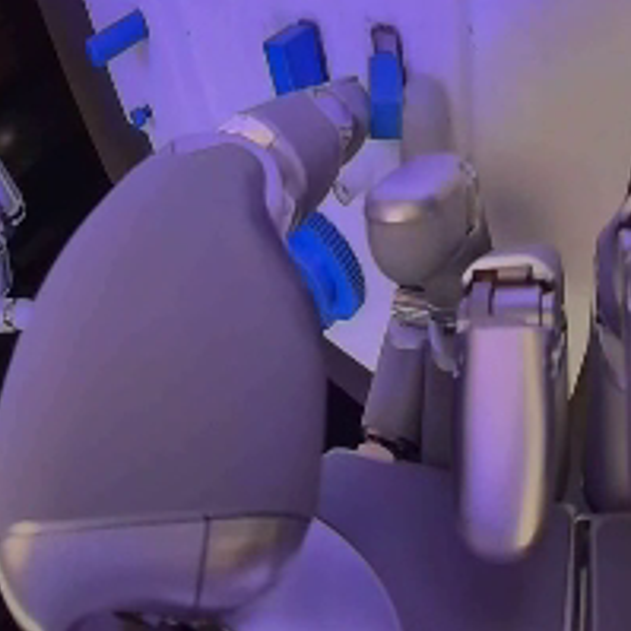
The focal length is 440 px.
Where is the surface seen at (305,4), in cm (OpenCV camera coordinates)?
(-0.5, -9.2, 14.3)

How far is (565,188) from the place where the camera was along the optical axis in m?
0.120

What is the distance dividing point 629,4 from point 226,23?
183 mm

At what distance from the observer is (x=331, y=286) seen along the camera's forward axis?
0.240m

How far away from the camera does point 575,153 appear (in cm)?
11.0

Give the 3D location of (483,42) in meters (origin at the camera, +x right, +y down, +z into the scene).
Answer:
(0.050, -0.063, 0.109)

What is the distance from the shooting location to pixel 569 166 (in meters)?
0.115

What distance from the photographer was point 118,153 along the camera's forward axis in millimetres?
542

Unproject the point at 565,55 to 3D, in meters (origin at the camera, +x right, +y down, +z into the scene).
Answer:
(0.068, -0.054, 0.094)

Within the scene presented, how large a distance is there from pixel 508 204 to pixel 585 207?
0.093ft

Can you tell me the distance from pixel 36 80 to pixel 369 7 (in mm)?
1151

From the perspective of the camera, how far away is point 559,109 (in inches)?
4.14

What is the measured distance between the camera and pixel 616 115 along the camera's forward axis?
0.094 metres

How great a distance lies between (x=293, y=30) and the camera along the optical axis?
142mm

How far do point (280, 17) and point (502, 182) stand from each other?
103 millimetres

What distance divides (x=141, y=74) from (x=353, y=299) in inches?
8.30

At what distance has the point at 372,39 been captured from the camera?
0.424ft
